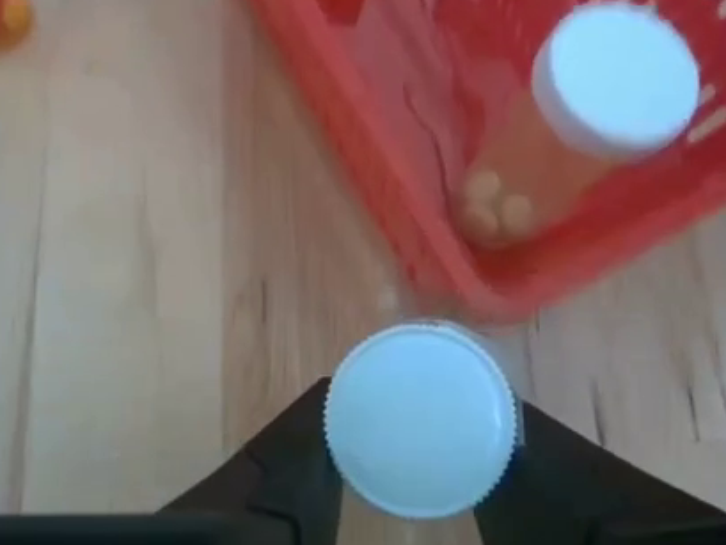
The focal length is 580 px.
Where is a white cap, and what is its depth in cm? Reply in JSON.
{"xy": [419, 421], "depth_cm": 8.2}
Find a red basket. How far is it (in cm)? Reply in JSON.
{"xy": [407, 48], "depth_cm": 16.4}
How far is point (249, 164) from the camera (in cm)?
15.1
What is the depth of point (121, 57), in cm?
15.5
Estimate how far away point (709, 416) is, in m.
0.149
